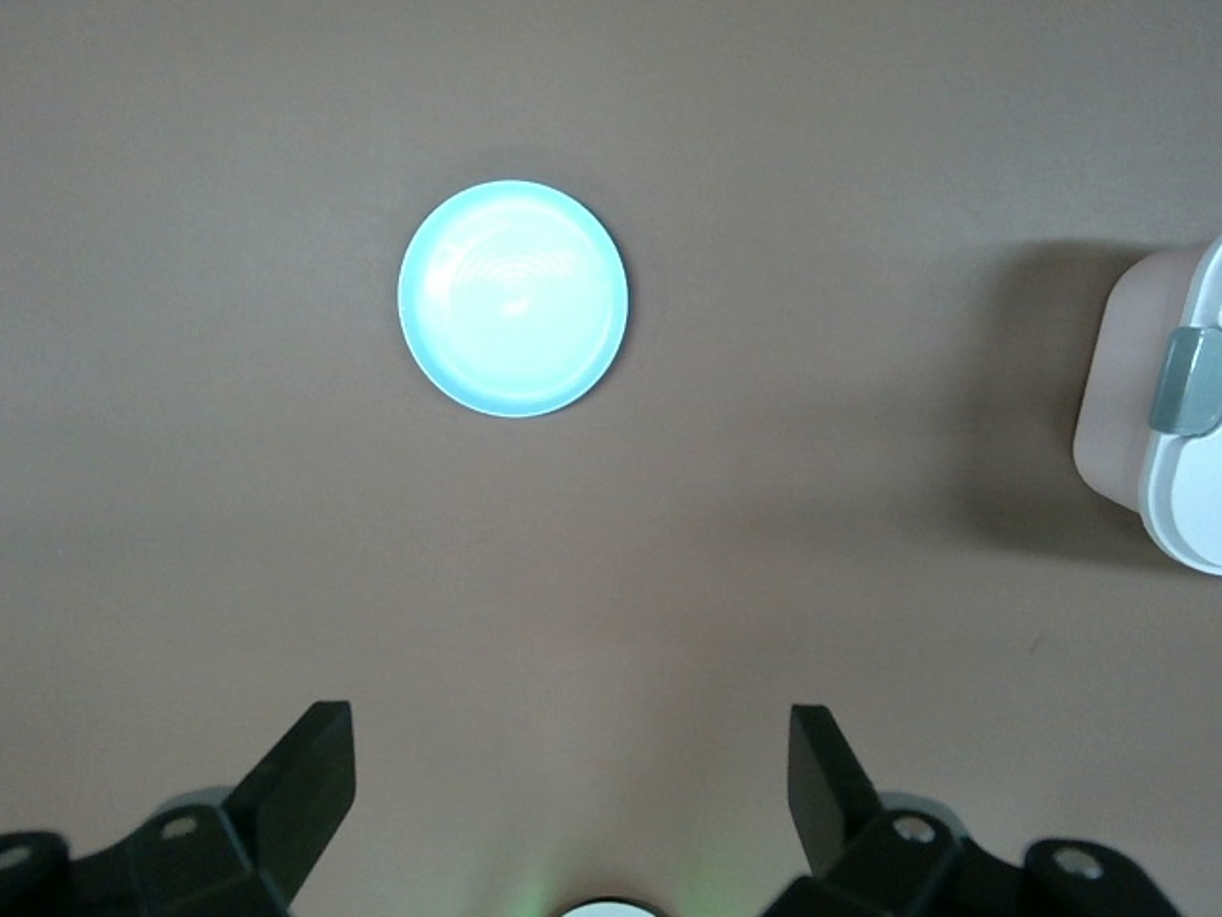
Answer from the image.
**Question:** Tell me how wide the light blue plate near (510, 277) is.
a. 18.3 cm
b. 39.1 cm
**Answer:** a

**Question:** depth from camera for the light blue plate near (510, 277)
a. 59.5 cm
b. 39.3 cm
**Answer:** a

